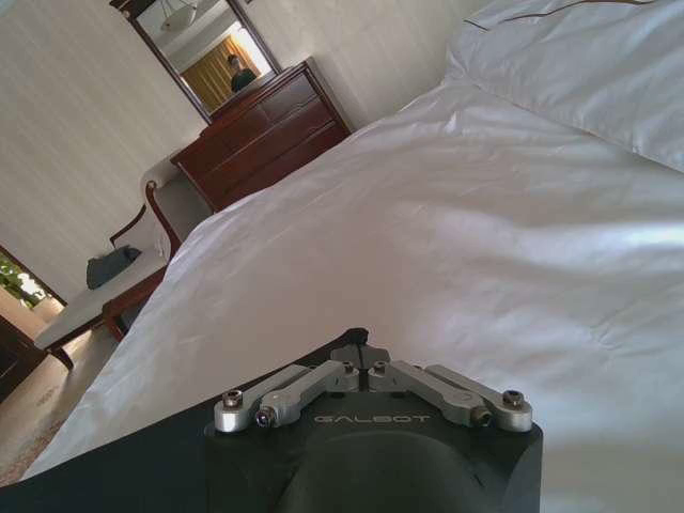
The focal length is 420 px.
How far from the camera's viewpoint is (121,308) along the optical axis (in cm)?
169.0

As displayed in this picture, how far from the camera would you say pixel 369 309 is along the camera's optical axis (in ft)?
1.701

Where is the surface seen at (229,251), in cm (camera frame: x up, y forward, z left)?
(2.1, 106.7, 27.5)

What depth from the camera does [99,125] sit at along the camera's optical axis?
10.720 ft

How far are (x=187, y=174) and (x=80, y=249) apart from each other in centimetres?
160.2

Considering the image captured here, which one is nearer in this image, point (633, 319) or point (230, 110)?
point (633, 319)

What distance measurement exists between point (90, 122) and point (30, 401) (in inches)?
91.50

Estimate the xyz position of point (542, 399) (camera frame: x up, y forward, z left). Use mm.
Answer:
(-105, 313, -154)

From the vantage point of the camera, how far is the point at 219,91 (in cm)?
309.5

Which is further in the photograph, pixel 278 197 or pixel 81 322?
pixel 81 322

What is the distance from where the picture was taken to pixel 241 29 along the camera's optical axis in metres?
2.901

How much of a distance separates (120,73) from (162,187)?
1.022 metres

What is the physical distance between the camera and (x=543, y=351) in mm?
342

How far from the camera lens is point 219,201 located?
10.000ft

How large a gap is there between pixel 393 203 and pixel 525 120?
26.0cm

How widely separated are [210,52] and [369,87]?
117.0cm

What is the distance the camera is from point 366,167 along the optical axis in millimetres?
1000

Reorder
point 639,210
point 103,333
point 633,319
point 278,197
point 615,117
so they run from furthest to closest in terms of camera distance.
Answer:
point 103,333, point 278,197, point 615,117, point 639,210, point 633,319

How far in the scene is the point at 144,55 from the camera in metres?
3.020

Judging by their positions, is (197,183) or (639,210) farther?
(197,183)

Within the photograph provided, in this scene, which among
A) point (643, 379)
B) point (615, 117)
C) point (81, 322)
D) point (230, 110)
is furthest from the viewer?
point (81, 322)

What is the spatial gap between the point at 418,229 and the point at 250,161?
250.9 centimetres

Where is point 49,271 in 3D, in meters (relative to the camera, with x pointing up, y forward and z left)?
(-0.112, 3.904, 2.701)
